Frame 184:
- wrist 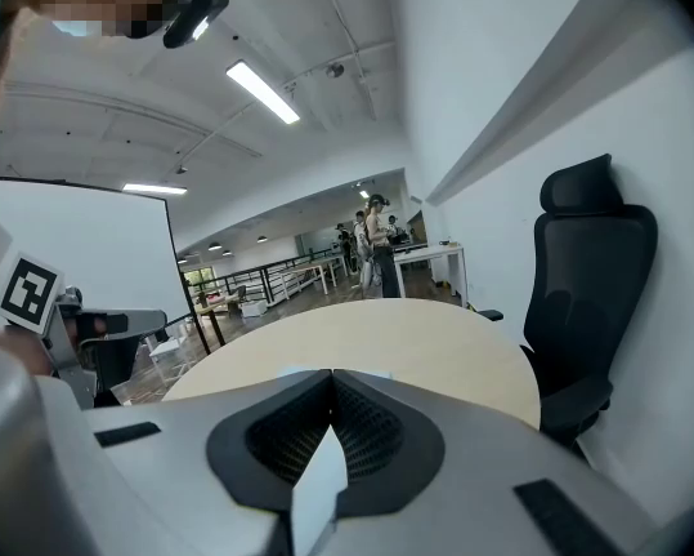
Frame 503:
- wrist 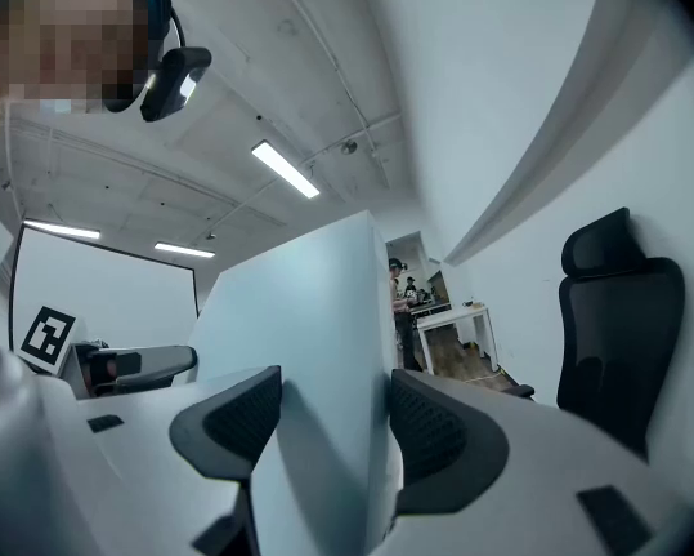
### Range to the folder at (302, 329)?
0.12 metres

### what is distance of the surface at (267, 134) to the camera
1.98 metres

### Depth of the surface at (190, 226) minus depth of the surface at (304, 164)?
0.62 metres

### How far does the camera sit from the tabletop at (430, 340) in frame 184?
0.48 metres

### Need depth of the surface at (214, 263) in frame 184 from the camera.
4.66 metres

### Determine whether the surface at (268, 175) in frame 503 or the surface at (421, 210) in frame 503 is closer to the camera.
the surface at (268, 175) in frame 503

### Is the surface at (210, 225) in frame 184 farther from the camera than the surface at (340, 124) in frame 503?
yes

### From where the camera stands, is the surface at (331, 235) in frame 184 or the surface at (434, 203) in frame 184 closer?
the surface at (434, 203) in frame 184

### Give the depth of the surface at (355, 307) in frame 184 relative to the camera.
0.84 metres

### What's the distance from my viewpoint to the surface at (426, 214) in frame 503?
3.04 metres

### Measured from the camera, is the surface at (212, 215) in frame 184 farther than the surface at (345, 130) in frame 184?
yes

